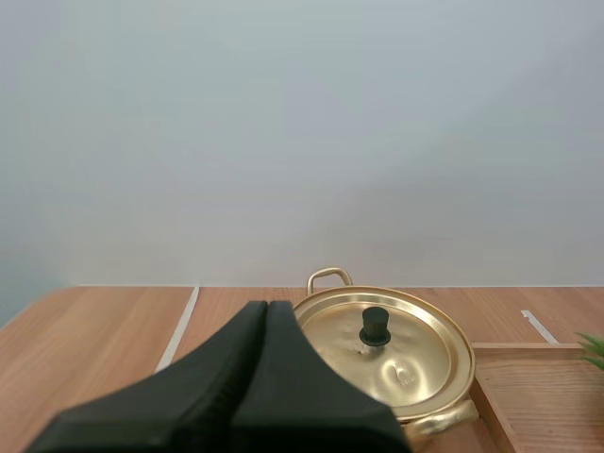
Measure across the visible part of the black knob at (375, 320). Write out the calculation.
Physical size ≈ 3.3 cm
Edges: (375, 307), (375, 345)
Apparent size = 345 - 307 = 38 px
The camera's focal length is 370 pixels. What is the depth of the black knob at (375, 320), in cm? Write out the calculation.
Distance = focal length · physical size / apparent size = 370 · 3.3 / 38 = 32.1 cm
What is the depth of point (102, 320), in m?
0.460
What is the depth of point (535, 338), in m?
0.437
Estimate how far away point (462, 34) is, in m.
0.404
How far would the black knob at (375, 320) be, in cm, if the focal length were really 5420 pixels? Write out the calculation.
Distance = focal length · physical size / apparent size = 5420 · 3.3 / 38 = 470.7 cm
